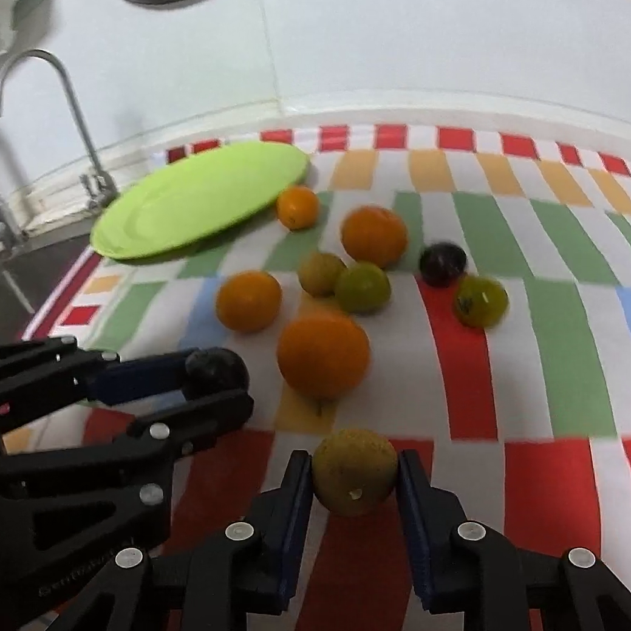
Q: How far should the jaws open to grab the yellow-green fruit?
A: A gripper closing on the yellow-green fruit needs an opening of about 0.025 metres.
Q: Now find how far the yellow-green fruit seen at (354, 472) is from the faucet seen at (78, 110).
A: Taking depth into account, the faucet and the yellow-green fruit are 0.479 metres apart.
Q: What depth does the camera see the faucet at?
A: The range from the camera to the faucet is 0.267 metres.
